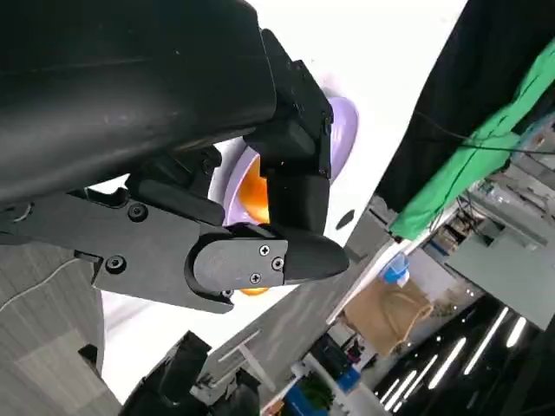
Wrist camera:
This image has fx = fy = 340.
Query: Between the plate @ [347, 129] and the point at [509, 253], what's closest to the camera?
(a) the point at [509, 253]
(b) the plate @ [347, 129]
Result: (b)
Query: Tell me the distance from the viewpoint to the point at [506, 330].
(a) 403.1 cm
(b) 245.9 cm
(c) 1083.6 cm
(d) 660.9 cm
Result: (a)
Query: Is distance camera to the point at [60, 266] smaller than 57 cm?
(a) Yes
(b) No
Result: (b)
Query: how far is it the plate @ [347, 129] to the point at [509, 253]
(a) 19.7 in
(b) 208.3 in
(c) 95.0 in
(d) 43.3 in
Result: (d)
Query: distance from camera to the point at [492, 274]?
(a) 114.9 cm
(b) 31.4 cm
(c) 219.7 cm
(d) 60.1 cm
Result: (a)
